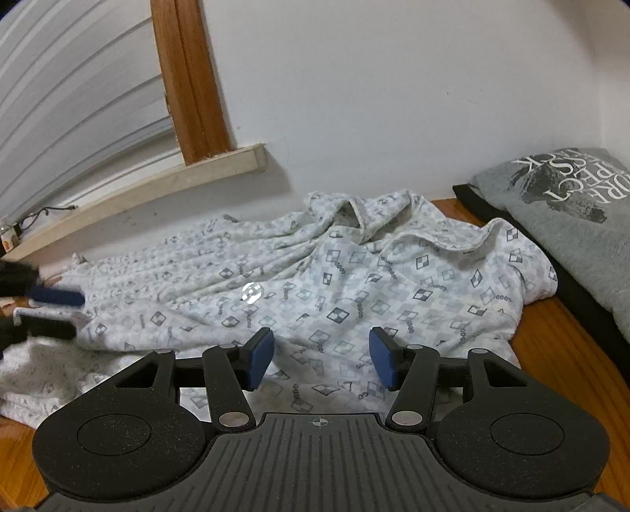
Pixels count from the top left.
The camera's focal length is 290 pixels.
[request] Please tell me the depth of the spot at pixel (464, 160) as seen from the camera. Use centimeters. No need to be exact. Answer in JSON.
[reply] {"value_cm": 35}
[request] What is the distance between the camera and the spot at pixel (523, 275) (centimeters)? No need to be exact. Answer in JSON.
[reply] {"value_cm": 16}
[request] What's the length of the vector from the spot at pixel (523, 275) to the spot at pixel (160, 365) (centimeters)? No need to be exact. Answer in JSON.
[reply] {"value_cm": 20}
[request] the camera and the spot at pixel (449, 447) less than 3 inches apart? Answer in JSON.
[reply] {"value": true}
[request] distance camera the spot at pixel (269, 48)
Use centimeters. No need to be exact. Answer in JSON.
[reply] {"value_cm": 29}
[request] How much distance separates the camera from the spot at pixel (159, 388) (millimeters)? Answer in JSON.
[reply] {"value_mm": 64}
